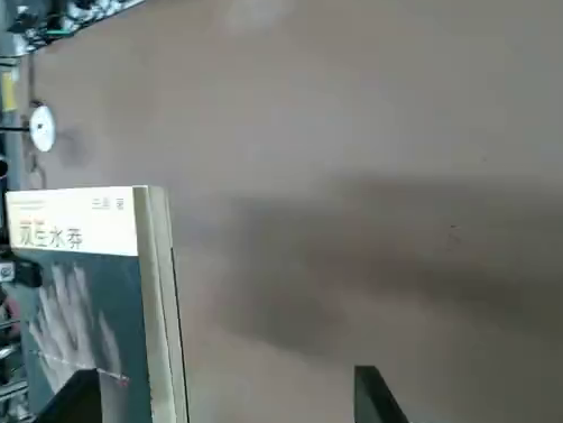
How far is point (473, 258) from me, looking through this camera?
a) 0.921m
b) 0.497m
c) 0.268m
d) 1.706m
b) 0.497m
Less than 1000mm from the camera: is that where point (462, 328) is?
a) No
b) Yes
b) Yes
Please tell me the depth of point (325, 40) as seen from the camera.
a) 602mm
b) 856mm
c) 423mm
a) 602mm
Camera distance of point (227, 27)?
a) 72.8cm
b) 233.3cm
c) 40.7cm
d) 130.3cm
a) 72.8cm
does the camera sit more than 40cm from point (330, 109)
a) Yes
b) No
a) Yes
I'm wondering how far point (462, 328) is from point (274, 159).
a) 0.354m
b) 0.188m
a) 0.354m
